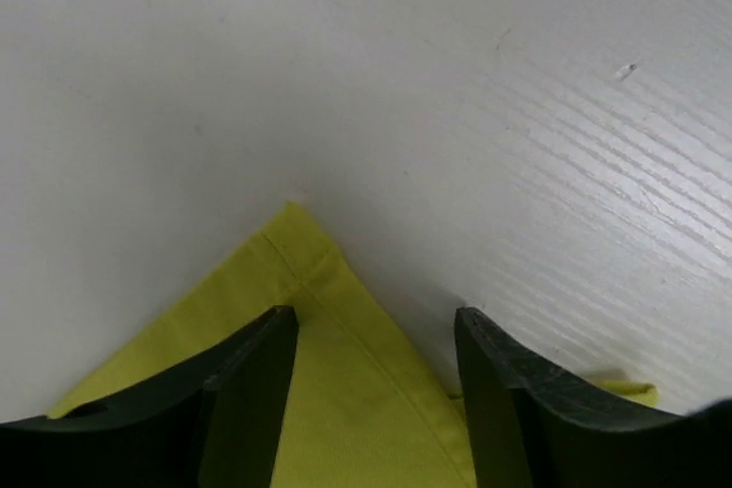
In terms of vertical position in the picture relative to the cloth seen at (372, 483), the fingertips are further up.
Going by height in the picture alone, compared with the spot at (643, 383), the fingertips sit higher.
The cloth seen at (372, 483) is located 5.3 centimeters from the end effector's fingertips.
